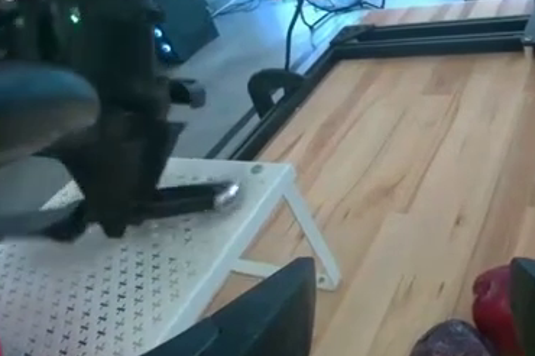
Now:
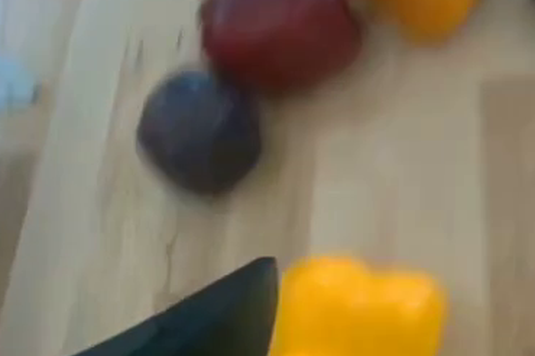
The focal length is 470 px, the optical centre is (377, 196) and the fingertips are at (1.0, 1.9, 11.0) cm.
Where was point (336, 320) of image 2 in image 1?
out of view
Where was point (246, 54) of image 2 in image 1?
[505, 326]
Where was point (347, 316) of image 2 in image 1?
out of view
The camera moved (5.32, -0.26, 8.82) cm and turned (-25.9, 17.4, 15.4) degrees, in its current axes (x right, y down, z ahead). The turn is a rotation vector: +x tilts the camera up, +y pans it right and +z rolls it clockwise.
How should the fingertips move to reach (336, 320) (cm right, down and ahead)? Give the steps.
Same point in image 1: out of view, so can't triangulate
Estimated depth ≈ 16.3 cm
Right of the camera = (x - centre x) · depth / focal length = (336 - 377) · 16.3 / 470 = -1.4 cm
Down from the camera = (y - centre y) · depth / focal length = (320 - 196) · 16.3 / 470 = 4.3 cm
Offset = (right, down, depth) - fingertips = (-1.4, 4.3, 16.3) - (1.0, 1.9, 11.0) = (-2.4, 2.4, 5.3) cm
Would closing now pinch that exact spot? no
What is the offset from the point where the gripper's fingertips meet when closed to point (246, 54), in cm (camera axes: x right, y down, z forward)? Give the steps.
Same point in image 1: (505, 326)
Lens distortion: small
With the camera's turn undone = (505, 326) rotated by (25.9, -17.4, -15.4) degrees = (358, 92)
Disparity in x = 358 - 246 = 112 px
Pixels from centre = 358 - 377 = -19 px
Depth = (focal length · move right - pixels from centre · move ahead) / disparity = (470 · 5.32 - (-19) · 8.82) / 112 = (2500.4 - (-167.58)) / 112 = 2667.98 / 112 = 23.8 cm
Right of the camera = (x - centre x) · depth / focal length = (246 - 377) · 23.8 / 470 = -6.6 cm
Down from the camera = (y - centre y) · depth / focal length = (54 - 196) · 23.8 / 470 = -7.2 cm
Offset = (right, down, depth) - fingertips = (-6.6, -7.2, 23.8) - (1.0, 1.9, 11.0) = (-7.6, -9.1, 12.8) cm
Would closing now pinch that exact spot? no
